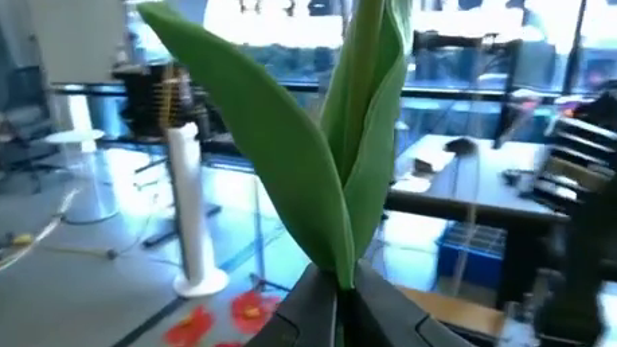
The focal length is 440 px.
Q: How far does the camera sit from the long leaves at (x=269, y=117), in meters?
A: From the viewpoint of this photo, the long leaves at (x=269, y=117) is 0.086m away.
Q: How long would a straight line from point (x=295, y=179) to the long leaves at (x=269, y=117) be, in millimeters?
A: A straight line from point (x=295, y=179) to the long leaves at (x=269, y=117) would be 13mm long.
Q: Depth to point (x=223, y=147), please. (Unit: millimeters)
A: The range from the camera to point (x=223, y=147) is 2634mm.
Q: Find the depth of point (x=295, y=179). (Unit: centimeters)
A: Point (x=295, y=179) lies at roughly 8.9cm from the camera.
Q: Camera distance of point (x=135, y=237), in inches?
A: In this image, the depth of point (x=135, y=237) is roughly 140.6in.
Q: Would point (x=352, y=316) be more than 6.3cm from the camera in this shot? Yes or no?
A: yes
